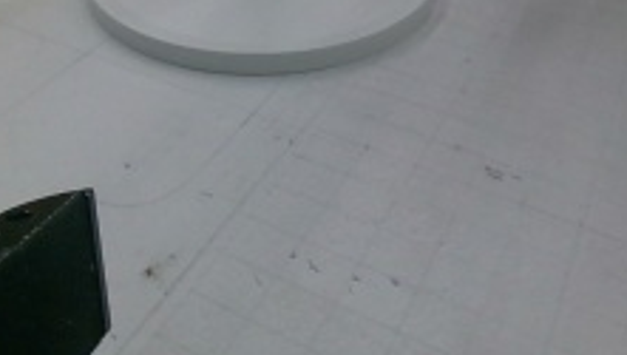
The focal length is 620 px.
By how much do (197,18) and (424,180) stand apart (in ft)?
0.500

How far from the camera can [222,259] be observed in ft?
0.759

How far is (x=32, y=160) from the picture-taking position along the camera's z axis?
0.877ft

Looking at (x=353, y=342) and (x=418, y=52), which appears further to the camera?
(x=418, y=52)

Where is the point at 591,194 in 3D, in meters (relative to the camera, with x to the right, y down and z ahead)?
(0.119, 0.007, 0.257)

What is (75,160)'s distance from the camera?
26.8cm

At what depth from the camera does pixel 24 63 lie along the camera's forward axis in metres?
0.315

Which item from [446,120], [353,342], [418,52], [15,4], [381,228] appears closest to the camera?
[353,342]

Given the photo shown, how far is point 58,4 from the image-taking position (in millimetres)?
356

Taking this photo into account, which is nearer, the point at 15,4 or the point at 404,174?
the point at 404,174

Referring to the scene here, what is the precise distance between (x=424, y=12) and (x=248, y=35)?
10.2 centimetres

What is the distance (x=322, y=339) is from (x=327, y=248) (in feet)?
0.128

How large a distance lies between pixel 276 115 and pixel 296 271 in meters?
0.090

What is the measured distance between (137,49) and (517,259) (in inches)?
8.50

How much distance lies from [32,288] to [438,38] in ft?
0.964

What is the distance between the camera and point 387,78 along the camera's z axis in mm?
312

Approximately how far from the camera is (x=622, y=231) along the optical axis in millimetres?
243

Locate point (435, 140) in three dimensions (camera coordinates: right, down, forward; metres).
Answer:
(0.056, -0.017, 0.280)

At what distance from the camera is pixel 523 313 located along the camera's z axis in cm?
21.5

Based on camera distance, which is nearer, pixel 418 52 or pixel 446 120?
pixel 446 120

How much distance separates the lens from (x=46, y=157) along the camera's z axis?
0.268 metres

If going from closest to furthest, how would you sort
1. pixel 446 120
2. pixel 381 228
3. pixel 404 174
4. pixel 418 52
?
pixel 381 228 < pixel 404 174 < pixel 446 120 < pixel 418 52

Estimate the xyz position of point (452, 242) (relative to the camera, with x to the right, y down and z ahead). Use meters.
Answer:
(0.054, 0.025, 0.238)
